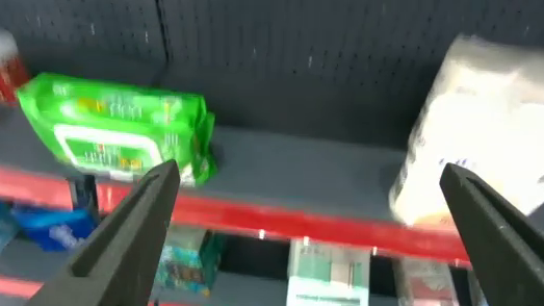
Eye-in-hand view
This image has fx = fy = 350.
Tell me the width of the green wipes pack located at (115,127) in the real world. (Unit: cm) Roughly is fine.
11
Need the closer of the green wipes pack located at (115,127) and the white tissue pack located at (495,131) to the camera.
white tissue pack
